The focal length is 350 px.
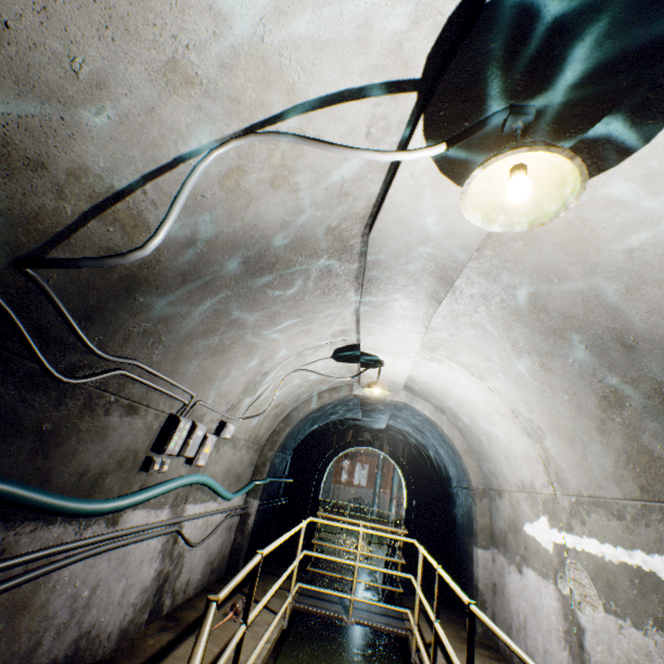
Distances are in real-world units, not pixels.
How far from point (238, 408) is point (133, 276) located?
325cm

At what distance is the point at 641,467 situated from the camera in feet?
9.19

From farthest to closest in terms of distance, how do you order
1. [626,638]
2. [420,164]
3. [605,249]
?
[626,638] → [605,249] → [420,164]

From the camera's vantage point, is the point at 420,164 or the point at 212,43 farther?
the point at 420,164

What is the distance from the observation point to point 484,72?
157cm

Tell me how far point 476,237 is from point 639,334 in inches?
51.4

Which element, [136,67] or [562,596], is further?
[562,596]

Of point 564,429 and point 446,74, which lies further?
point 564,429

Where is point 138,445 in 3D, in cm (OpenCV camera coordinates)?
(-182, 107, 325)

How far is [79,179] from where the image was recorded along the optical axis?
148 cm

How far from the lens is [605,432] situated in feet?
10.1

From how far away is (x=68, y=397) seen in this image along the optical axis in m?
2.31

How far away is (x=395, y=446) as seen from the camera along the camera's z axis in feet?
43.9

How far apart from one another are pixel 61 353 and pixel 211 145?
4.86 ft

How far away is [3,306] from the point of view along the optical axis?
4.93ft

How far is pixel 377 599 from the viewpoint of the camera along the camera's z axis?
31.6 ft

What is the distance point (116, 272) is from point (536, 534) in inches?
218

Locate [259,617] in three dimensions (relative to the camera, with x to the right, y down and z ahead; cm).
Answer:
(-99, 392, 471)

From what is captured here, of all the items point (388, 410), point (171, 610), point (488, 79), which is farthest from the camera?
point (388, 410)

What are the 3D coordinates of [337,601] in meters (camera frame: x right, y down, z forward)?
(0.11, 4.67, 5.95)

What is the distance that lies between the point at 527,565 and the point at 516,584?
0.50 metres

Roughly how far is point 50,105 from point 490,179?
5.79ft

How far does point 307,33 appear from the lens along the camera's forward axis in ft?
4.78
